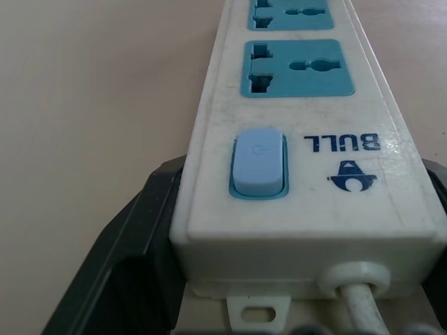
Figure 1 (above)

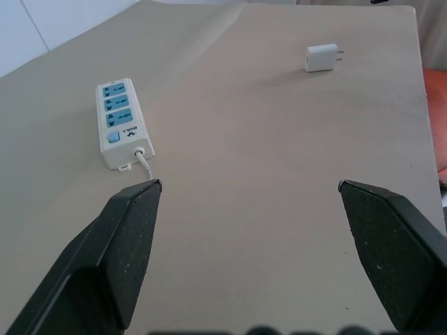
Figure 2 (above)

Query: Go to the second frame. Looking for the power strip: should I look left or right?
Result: Left.
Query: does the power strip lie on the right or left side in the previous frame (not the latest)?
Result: Right.
